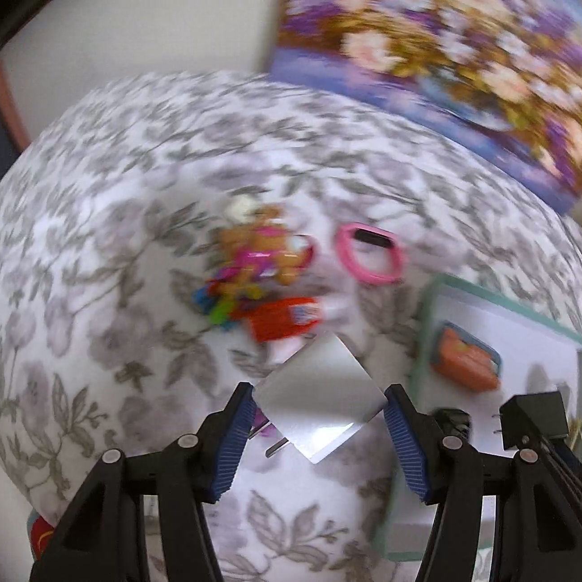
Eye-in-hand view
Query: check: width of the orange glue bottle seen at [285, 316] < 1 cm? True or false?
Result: False.
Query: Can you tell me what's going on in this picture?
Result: A black two-fingered gripper holds a shiny silver diamond-shaped object above a floral tablecloth scattered with small colourful items, beside a pale tray.
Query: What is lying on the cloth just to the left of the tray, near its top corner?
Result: It is a pink wristband with a dark oval face, like a fitness tracker.
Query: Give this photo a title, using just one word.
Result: Grasping
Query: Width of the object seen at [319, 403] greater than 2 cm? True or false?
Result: True.
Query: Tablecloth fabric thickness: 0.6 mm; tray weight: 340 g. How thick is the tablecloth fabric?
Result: 0.6 mm
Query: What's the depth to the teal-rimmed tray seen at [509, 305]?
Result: 21.7 cm.
